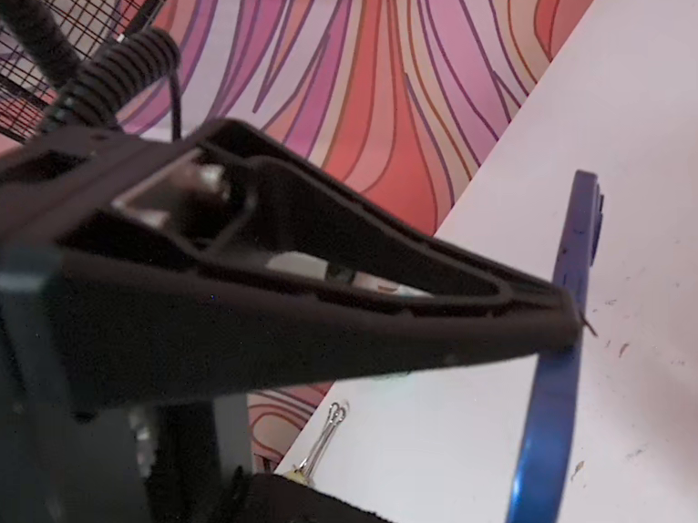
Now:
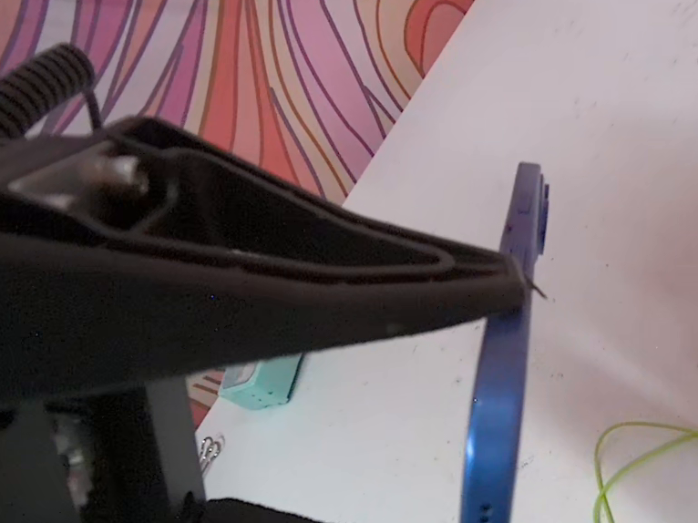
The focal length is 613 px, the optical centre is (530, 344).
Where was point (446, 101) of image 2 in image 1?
[574, 83]
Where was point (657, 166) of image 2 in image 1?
out of view
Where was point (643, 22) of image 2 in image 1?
out of view
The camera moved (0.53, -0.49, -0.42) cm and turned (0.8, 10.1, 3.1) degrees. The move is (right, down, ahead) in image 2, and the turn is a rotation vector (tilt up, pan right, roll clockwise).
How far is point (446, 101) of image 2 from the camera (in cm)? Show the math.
In image 1: (574, 83)
Lens distortion: small, but non-square pixels can throw off triangulation
Estimated depth ~ 52.6 cm
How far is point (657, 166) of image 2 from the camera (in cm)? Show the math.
In image 1: out of view, so can't triangulate
Estimated depth ~ 33.1 cm
